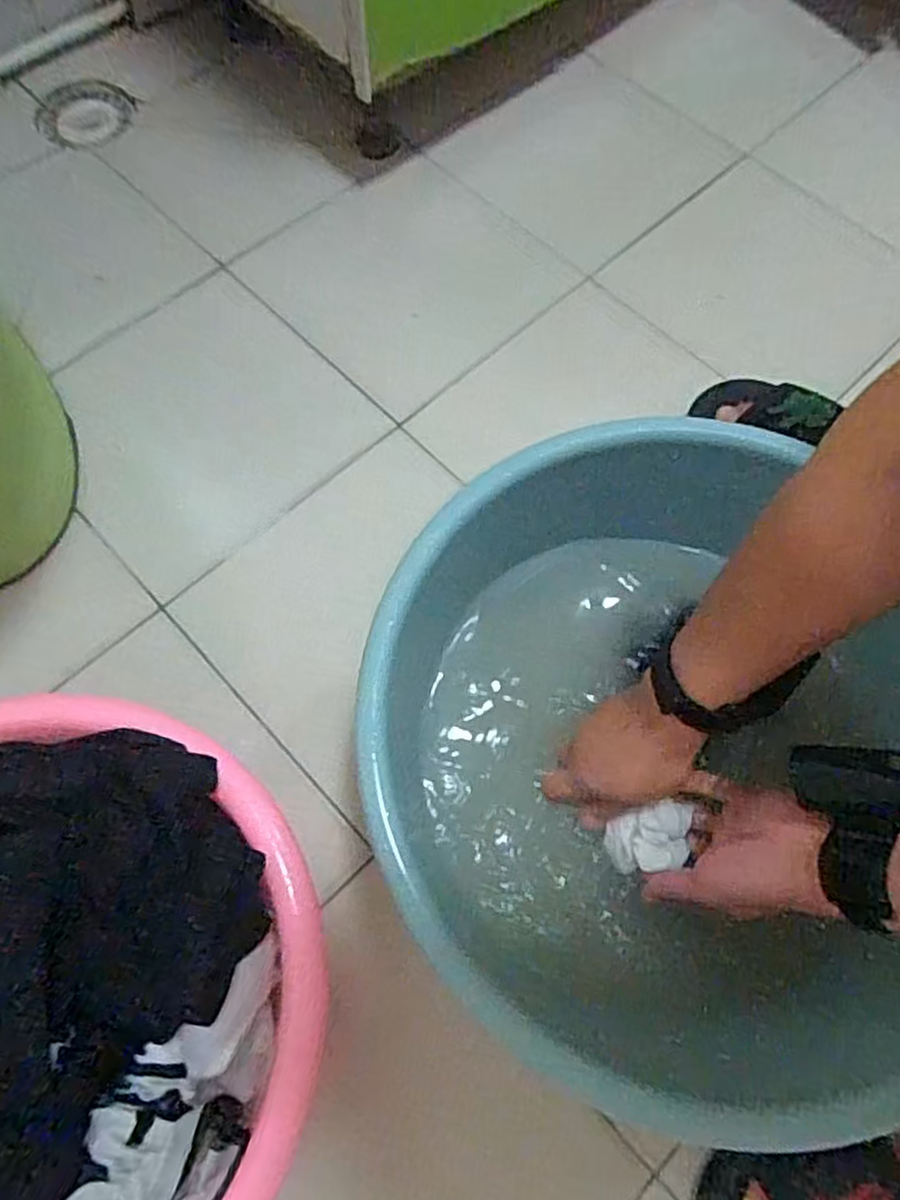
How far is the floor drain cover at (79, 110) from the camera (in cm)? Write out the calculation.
Edge pixels: (36, 126), (137, 102)
Actual size ~ 13.8 cm
Size in pixels = sqrt((137 - 36)**2 + (126 - 102)**2) = 104 px
Focal length ~ 710 px
Depth = focal length * actual size / size in pixels = 710 * 13.8 / 104 = 94.2 cm
